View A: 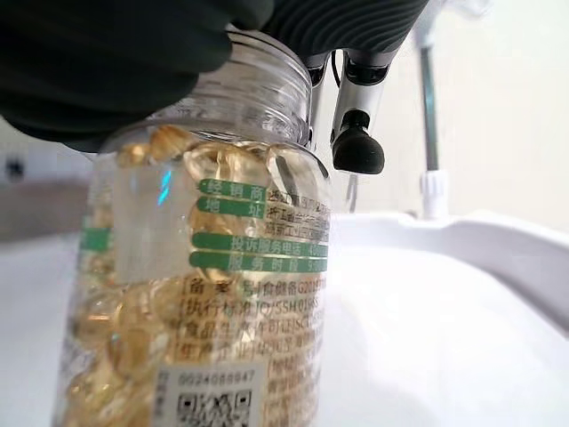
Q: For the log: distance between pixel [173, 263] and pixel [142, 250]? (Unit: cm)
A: About 0.8 centimeters
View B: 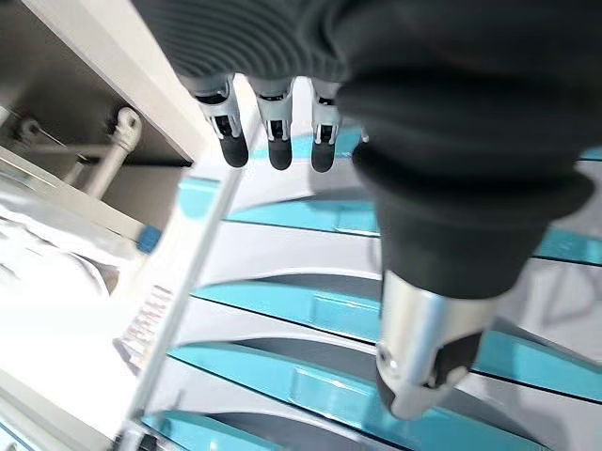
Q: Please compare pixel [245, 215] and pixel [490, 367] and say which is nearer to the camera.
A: Pixel [490, 367]
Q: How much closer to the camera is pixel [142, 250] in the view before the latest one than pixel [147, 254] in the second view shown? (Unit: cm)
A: 113.9 centimeters
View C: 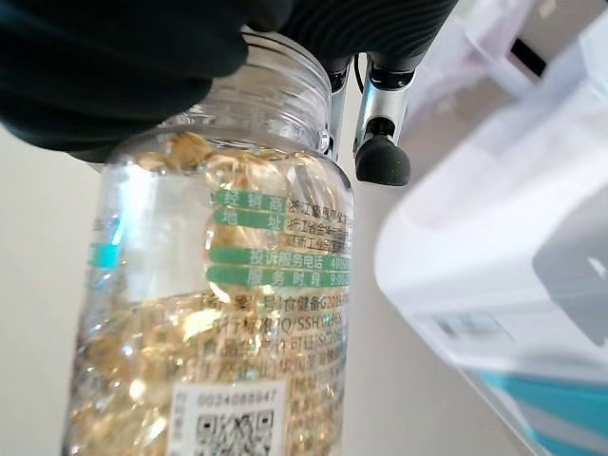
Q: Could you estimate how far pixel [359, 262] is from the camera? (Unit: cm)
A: About 59.6 centimeters
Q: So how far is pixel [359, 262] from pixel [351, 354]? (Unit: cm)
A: About 17.4 centimeters
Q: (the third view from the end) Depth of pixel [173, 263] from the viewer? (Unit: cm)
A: About 6.4 centimeters
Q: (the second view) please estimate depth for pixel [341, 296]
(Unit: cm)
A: About 28.1 centimeters
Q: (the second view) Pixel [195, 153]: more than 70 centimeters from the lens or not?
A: Yes
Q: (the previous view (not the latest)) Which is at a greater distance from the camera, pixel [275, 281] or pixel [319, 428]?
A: Pixel [275, 281]
